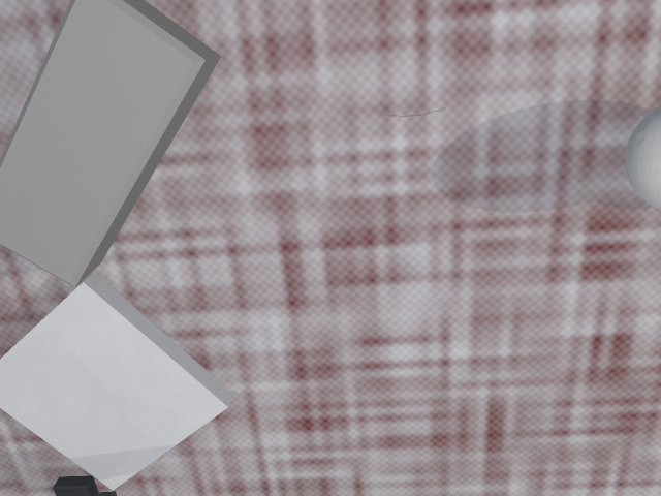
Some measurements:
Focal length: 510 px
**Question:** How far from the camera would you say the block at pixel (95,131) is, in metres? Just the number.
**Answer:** 0.110

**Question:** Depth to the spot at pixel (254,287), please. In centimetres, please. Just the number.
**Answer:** 14.4

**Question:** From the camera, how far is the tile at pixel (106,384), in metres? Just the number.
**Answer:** 0.151

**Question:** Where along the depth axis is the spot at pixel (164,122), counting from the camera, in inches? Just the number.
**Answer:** 4.3

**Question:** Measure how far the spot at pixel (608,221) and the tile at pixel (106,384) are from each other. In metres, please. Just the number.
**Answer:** 0.149

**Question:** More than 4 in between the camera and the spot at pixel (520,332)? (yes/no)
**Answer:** Yes.

